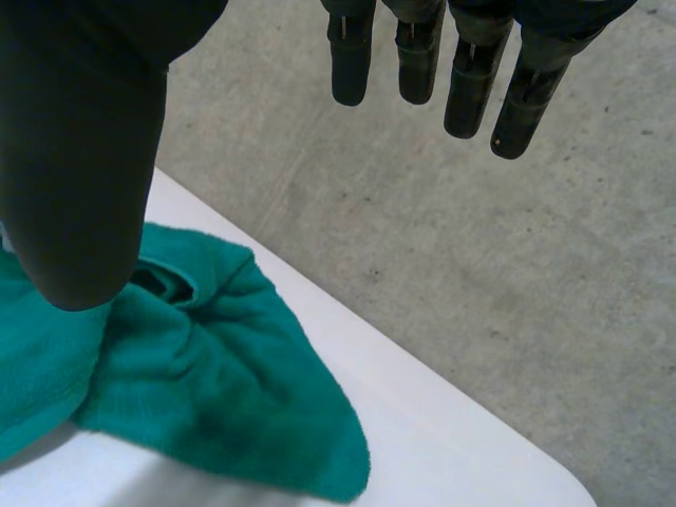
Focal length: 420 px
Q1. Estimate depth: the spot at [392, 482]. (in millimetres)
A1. About 429 mm.

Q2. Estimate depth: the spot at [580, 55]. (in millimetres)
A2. About 542 mm.

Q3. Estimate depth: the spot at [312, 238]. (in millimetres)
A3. About 697 mm.

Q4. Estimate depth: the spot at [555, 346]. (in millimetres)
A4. About 608 mm.

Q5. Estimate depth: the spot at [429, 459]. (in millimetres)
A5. About 482 mm.

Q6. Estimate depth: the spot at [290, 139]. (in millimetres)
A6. About 683 mm.

